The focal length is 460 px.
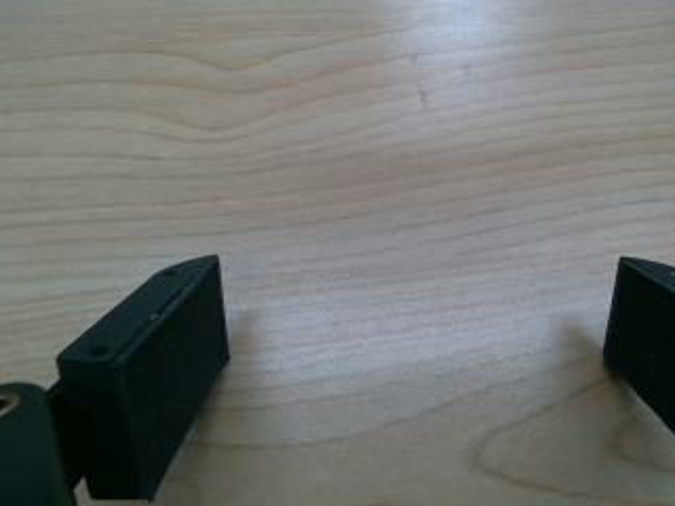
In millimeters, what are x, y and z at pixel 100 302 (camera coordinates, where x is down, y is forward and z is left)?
(12, 111, 55)

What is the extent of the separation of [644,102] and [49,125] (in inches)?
6.88

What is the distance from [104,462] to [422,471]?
5.6 cm

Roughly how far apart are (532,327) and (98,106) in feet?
0.445

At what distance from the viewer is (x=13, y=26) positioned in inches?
6.34

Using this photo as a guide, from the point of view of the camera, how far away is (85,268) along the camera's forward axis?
0.116 metres

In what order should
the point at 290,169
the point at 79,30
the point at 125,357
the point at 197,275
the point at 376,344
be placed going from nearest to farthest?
the point at 125,357 < the point at 197,275 < the point at 376,344 < the point at 290,169 < the point at 79,30

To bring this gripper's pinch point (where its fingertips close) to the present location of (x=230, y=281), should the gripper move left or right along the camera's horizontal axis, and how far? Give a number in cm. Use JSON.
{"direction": "left", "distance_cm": 4.4}

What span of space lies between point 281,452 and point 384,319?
0.035m

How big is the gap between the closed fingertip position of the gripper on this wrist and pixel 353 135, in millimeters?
47

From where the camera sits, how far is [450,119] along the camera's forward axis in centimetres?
13.1

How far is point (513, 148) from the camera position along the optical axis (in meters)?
0.124

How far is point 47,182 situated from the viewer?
129 millimetres

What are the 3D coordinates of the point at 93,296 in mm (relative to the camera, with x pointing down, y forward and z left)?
(10, 112, 57)

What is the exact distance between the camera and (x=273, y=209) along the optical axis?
0.120 m

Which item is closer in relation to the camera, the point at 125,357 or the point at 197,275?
the point at 125,357

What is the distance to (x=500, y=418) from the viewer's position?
9.2 cm

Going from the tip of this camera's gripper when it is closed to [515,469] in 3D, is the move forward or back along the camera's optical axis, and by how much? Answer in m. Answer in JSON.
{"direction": "back", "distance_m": 0.025}

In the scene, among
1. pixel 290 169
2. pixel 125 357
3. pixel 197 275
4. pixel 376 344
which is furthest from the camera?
pixel 290 169

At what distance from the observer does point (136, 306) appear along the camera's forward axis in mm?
72

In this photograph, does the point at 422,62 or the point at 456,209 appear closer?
the point at 456,209

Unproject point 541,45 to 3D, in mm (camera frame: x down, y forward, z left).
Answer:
(-67, 143, -66)

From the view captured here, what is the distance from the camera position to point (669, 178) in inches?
4.59

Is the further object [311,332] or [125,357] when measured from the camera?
[311,332]

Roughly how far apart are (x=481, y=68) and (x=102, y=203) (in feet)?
0.381

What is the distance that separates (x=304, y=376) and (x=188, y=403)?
29 mm

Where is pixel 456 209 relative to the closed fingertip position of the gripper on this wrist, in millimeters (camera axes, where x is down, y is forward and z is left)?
(-19, 4, -12)
